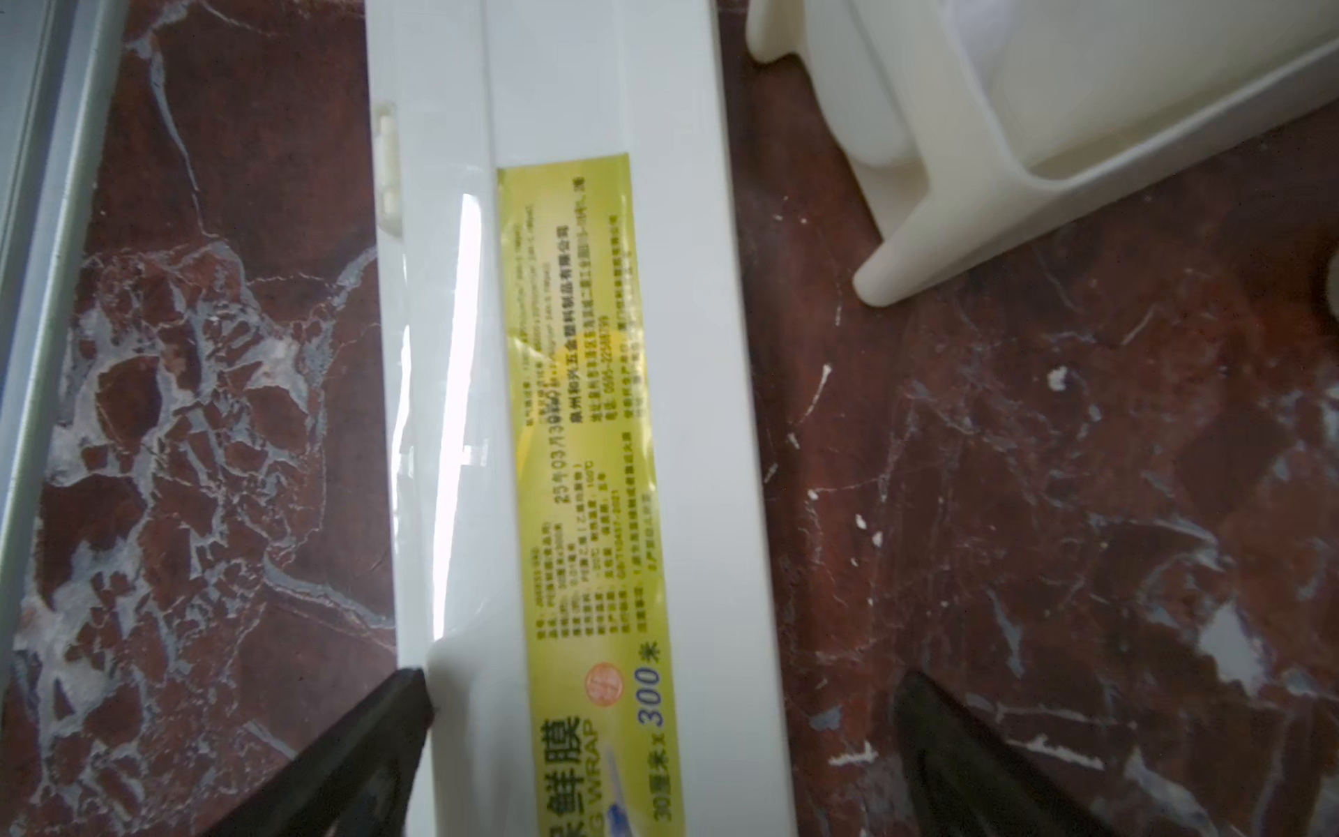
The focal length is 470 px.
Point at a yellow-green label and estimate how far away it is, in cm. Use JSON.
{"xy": [597, 623], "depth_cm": 9.7}
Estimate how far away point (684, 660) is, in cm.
9.6
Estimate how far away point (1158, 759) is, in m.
0.12
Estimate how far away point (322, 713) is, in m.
0.13
